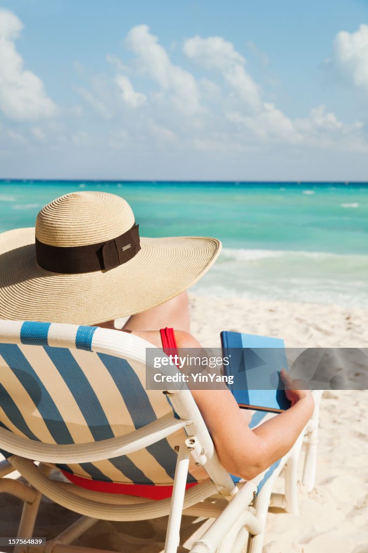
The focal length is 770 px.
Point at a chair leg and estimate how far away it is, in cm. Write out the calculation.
Location: (292, 484)
Opposite edges: (291, 512), (295, 451)
Apparent size = √((295 - 291)² + (512 - 451)²) = 61 px
Real size ≈ 17.1 cm
Depth = focal length · real size / apparent size = 770 · 17.1 / 61 = 215.9 cm
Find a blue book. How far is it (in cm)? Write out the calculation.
Location: (256, 370)
Opposite edges: (239, 332), (273, 412)
Apparent size = √((273 - 239)² + (412 - 332)²) = 87 px
Real size ≈ 22.2 cm
Depth = focal length · real size / apparent size = 770 · 22.2 / 87 = 196.5 cm
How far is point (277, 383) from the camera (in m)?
1.935
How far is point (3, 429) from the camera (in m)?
1.641
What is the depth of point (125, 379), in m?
1.485
